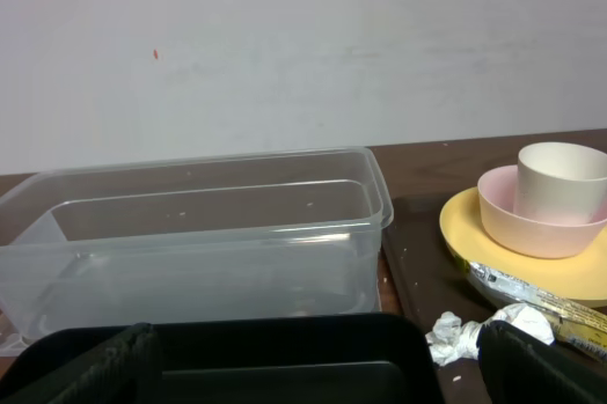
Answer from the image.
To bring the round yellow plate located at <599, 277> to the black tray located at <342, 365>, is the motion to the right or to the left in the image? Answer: Left.
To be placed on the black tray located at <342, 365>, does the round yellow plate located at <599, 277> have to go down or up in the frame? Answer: Down.
